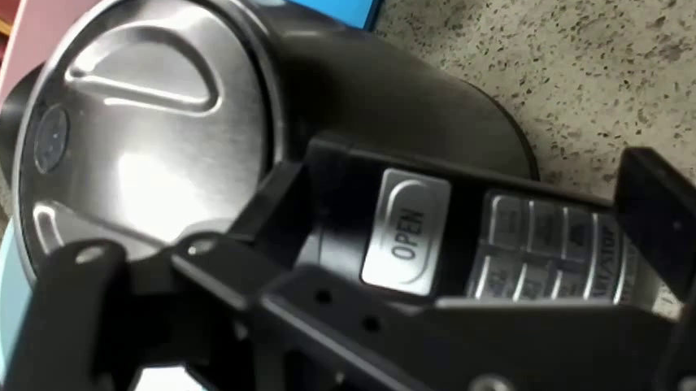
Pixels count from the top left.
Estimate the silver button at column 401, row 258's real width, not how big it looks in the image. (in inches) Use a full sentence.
The span of the silver button at column 401, row 258 from edge to edge is 0.7 in.
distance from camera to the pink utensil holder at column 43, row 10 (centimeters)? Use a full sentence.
Measured from the camera, the pink utensil holder at column 43, row 10 is 35.4 cm away.
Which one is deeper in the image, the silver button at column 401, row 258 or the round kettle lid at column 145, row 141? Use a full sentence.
Of the round kettle lid at column 145, row 141 and the silver button at column 401, row 258, the one farther from the camera is the round kettle lid.
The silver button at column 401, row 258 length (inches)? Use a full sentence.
Physically, the silver button at column 401, row 258 is about 1.2 in in length.
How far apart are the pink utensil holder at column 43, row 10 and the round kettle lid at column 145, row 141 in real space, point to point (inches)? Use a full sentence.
The pink utensil holder at column 43, row 10 and the round kettle lid at column 145, row 141 sit about 8.6 in from each other.
